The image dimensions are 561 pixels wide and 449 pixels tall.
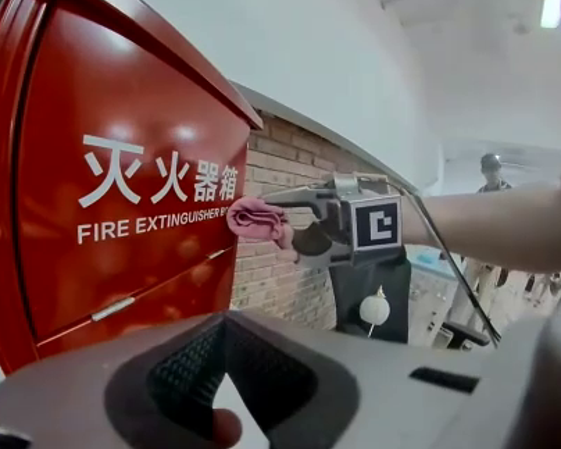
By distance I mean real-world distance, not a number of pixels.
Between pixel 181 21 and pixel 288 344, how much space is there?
61.7cm

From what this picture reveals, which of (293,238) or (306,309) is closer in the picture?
(293,238)

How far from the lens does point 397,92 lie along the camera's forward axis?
1.460m

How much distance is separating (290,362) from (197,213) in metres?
0.177

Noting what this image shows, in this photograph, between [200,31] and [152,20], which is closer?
[152,20]

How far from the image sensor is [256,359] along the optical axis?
0.086 meters

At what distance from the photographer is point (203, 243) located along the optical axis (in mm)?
237

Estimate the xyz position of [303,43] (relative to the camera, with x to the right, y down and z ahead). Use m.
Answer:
(0.122, -0.644, 0.628)

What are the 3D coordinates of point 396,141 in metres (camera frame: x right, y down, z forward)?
(0.911, -0.608, 1.526)

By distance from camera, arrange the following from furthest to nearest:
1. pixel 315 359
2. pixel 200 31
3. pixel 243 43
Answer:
pixel 243 43
pixel 200 31
pixel 315 359

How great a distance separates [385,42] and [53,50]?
190.1 cm

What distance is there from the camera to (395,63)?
137.5 cm

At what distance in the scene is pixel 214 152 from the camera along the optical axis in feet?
0.715

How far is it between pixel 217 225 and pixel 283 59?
0.631 metres

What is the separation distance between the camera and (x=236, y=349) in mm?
96

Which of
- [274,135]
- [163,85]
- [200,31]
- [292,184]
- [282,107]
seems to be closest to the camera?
[163,85]

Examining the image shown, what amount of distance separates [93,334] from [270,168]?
79.0cm

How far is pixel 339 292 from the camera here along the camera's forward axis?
1.061m

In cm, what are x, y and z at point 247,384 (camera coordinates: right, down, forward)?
(-1.2, 7.8, 9.0)

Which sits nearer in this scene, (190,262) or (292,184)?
(190,262)

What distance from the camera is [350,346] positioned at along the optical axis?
0.079m

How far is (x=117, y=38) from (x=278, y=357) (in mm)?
192

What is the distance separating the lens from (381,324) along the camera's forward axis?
99.4cm
